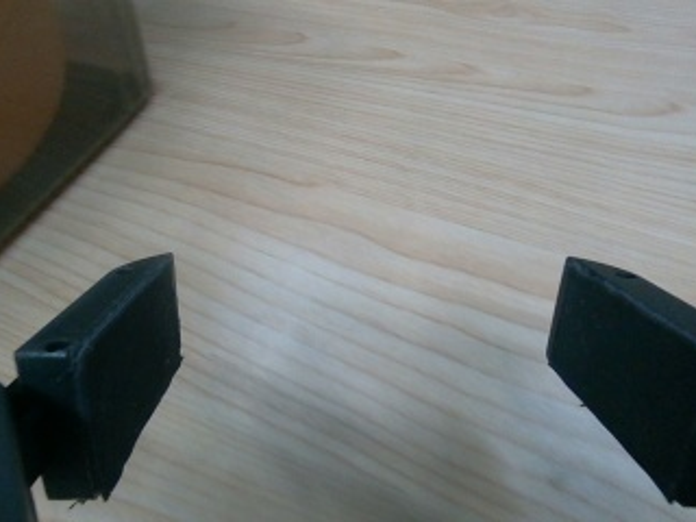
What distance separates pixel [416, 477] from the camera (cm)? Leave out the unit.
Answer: 11.4
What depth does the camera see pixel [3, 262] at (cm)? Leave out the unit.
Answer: 15.1
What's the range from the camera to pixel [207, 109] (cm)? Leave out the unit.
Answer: 20.1
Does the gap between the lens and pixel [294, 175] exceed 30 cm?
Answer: No
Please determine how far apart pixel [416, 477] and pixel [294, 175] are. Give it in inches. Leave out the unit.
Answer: 4.4
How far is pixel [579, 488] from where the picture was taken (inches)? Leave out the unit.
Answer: 4.5
